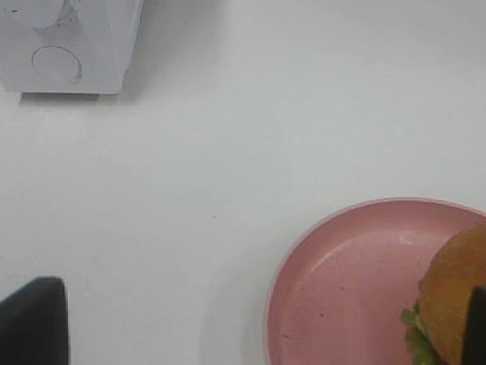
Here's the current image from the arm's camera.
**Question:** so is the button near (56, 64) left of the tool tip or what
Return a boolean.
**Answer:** true

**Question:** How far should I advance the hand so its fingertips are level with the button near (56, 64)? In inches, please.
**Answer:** Close to 15.2 in.

